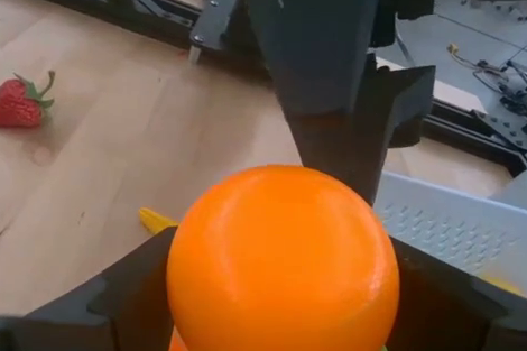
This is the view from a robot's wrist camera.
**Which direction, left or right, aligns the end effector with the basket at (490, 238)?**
My answer: right.

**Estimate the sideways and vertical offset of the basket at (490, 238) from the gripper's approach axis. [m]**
Move 0.170 m to the right and 0.066 m down.

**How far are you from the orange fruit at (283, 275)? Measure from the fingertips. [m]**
About 0.041 m straight-line.

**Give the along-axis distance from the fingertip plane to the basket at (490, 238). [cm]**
Around 12.6 cm to go.

